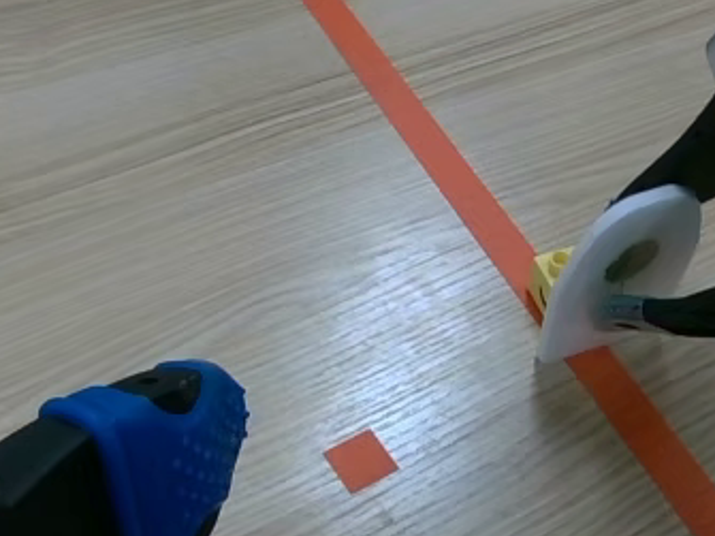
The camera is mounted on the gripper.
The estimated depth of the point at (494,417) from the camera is 12 inches.
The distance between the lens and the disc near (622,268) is 11 inches.
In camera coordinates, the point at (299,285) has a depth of 14 inches.
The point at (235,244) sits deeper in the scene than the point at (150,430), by 11 inches.
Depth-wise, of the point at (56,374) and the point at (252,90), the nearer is the point at (56,374).
